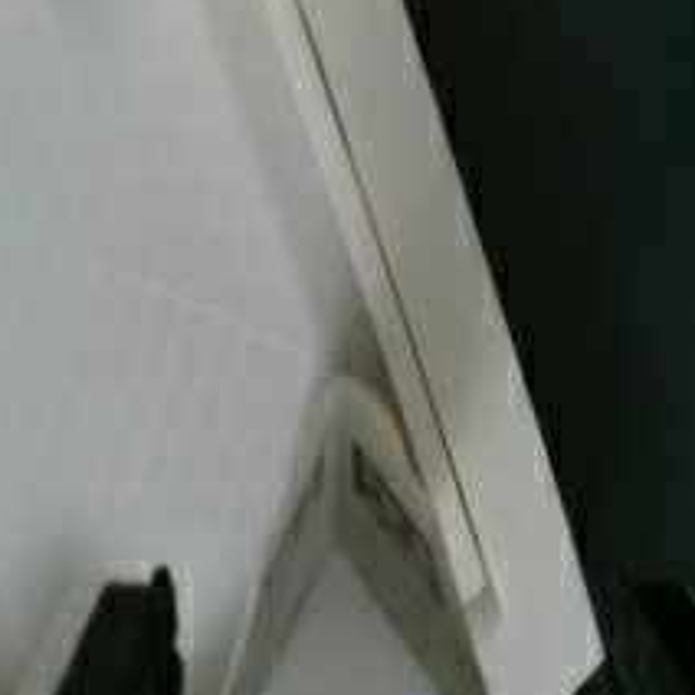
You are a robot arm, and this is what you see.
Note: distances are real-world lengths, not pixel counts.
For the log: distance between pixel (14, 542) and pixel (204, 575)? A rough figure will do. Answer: I get 55 millimetres.
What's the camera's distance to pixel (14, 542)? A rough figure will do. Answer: Its depth is about 153 millimetres.
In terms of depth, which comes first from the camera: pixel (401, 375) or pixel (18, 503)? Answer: Pixel (401, 375), it seems.
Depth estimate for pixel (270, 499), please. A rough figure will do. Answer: It's roughly 152 millimetres from the lens.
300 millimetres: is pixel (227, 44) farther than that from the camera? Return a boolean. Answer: False
